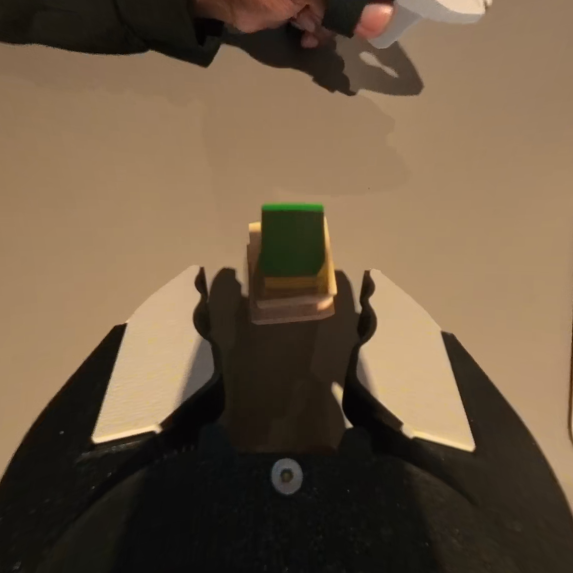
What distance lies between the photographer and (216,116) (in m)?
0.241

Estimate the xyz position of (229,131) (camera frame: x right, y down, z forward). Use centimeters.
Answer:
(-5.0, -13.6, 23.9)

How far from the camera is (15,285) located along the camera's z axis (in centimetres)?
21.0

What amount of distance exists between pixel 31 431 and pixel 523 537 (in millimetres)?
95

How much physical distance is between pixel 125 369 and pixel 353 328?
171 mm

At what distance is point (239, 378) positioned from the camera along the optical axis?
0.204 meters

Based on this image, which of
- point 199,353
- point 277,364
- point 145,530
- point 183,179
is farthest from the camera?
point 183,179

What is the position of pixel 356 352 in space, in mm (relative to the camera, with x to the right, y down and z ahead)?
(20, 19, 79)

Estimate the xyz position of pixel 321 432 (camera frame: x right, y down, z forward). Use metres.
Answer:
(0.026, 0.106, 0.200)

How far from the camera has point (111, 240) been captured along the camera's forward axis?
21.9 centimetres

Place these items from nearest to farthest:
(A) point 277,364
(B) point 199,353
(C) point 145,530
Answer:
(C) point 145,530
(B) point 199,353
(A) point 277,364

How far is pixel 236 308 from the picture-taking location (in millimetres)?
213

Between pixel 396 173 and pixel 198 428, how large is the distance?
244mm

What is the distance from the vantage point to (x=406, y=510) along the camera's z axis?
45mm

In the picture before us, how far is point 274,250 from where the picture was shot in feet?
0.387

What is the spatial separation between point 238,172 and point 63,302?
17.2 centimetres

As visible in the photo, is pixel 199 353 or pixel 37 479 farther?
pixel 199 353

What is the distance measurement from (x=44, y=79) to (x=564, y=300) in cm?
48.1

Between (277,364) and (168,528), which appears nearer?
(168,528)

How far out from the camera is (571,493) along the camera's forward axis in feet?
0.650

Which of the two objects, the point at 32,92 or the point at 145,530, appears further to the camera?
the point at 32,92

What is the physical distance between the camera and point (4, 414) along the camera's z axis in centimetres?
19.4

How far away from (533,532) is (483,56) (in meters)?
0.366
